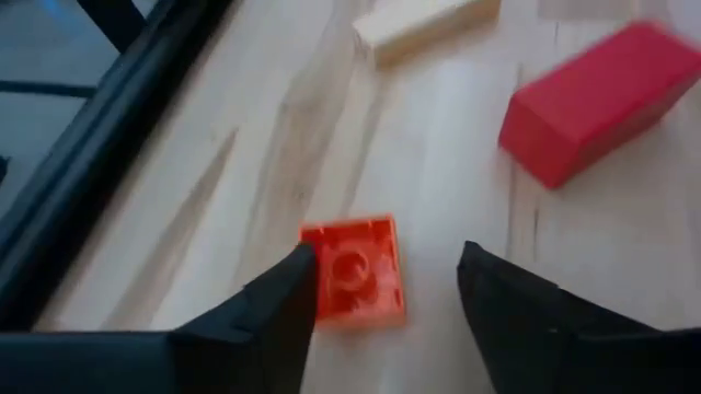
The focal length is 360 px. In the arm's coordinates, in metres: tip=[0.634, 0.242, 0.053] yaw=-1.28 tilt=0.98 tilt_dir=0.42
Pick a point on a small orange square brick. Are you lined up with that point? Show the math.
Small orange square brick: pixel (353, 271)
Spot straight below the gripper: (387, 266)
Offset right in the picture ≈ -0.011 m
Offset up in the picture ≈ -0.002 m
Picture right, in the arm's axes = (cos(yaw), sin(yaw)) = (cos(-1.28), sin(-1.28)) = (0.287, -0.958)
Picture up, in the arm's axes = (-sin(yaw), cos(yaw)) = (0.958, 0.287)
Move = offset right · picture right + offset up · picture up = -0.011 · (0.287, -0.958) + (-0.002) · (0.958, 0.287) = (-0.005, 0.010) m
Target = tip + move = (0.634, 0.242) + (-0.005, 0.010) = (0.629, 0.252) m
Distance to move = √((-0.005)² + 0.010²) = 0.011 m
Lined up (within 0.02 m)? 0.011 < 0.02, so yes
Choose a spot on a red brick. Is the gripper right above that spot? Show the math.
Red brick: pixel (598, 99)
Spot straight below the gripper: (387, 266)
Offset right in the picture ≈ 0.075 m
Offset up in the picture ≈ 0.048 m
Picture right, in the arm's axes = (cos(yaw), sin(yaw)) = (cos(-1.28), sin(-1.28)) = (0.287, -0.958)
Picture up, in the arm's axes = (-sin(yaw), cos(yaw)) = (0.958, 0.287)
Move = offset right · picture right + offset up · picture up = 0.075 · (0.287, -0.958) + 0.048 · (0.958, 0.287) = (0.068, -0.058) m
Target = tip + move = (0.634, 0.242) + (0.068, -0.058) = (0.702, 0.184) m
Distance to move = √(0.068² + (-0.058)²) = 0.089 m
Lined up (within 0.02 m)? 0.089 ≥ 0.02, so no
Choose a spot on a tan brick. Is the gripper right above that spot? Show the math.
Tan brick: pixel (422, 25)
Spot straight below the gripper: (387, 266)
Offset right in the picture ≈ 0.025 m
Offset up in the picture ≈ 0.124 m
Picture right, in the arm's axes = (cos(yaw), sin(yaw)) = (cos(-1.28), sin(-1.28)) = (0.287, -0.958)
Picture up, in the arm's axes = (-sin(yaw), cos(yaw)) = (0.958, 0.287)
Move = offset right · picture right + offset up · picture up = 0.025 · (0.287, -0.958) + 0.124 · (0.958, 0.287) = (0.126, 0.012) m
Target = tip + move = (0.634, 0.242) + (0.126, 0.012) = (0.760, 0.254) m
Distance to move = √(0.126² + 0.012²) = 0.127 m
Lined up (within 0.02 m)? 0.127 ≥ 0.02, so no
